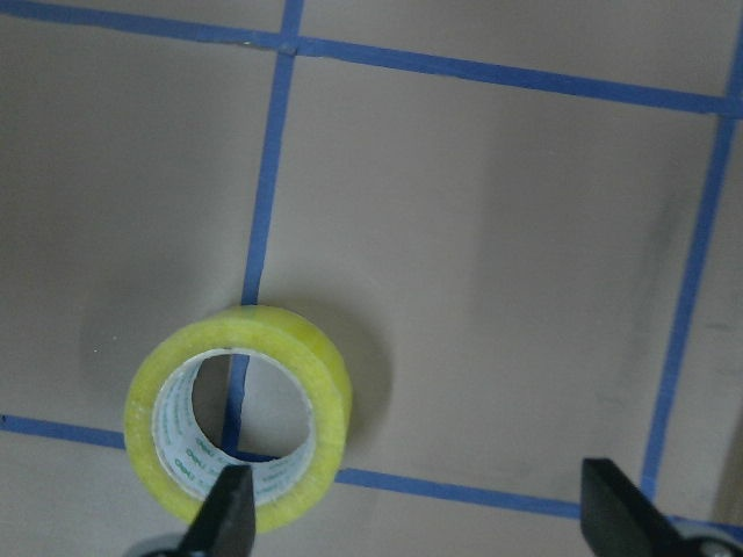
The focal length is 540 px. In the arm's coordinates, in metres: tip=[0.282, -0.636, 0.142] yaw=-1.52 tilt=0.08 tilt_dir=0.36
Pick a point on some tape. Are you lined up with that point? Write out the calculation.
Tape: at (177, 463)
Where the gripper would land: (404, 375)
Error right in the picture ≈ -0.119 m
Error up in the picture ≈ -0.037 m
Picture right, in the arm's axes = (cos(yaw), sin(yaw)) = (cos(-1.52), sin(-1.52)) = (0.051, -0.999)
Picture up, in the arm's axes = (-sin(yaw), cos(yaw)) = (0.999, 0.051)
Move = error right × picture right + error up × picture up = -0.119 × (0.051, -0.999) + (-0.037) × (0.999, 0.051) = (-0.043, 0.117) m
Target = tip + move = (0.282, -0.636) + (-0.043, 0.117) = (0.239, -0.519) m
Distance to move = √((-0.043)² + 0.117²) = 0.125 m
Lined up (within 0.02 m)? 0.125 ≥ 0.02, so no
